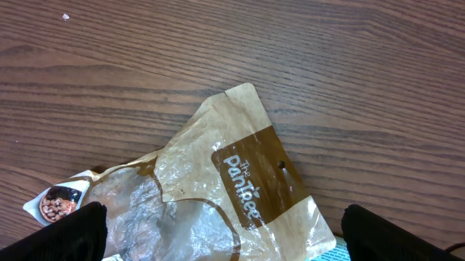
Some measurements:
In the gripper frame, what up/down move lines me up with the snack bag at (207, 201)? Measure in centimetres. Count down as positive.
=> 6.5
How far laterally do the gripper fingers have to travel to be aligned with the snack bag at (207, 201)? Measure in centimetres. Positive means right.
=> -1.9
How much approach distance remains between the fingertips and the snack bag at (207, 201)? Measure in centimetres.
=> 8.1
